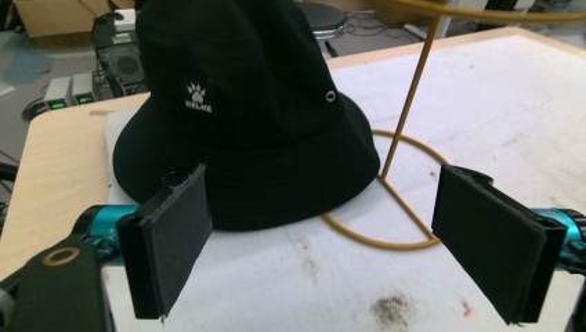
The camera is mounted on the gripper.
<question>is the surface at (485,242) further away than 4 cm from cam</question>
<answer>Yes.</answer>
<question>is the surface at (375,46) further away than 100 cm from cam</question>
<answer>Yes.</answer>
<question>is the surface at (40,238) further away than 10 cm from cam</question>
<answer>Yes.</answer>
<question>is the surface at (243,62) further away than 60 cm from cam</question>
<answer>No.</answer>
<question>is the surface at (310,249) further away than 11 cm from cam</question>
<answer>Yes.</answer>
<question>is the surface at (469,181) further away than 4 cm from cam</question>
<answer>Yes.</answer>
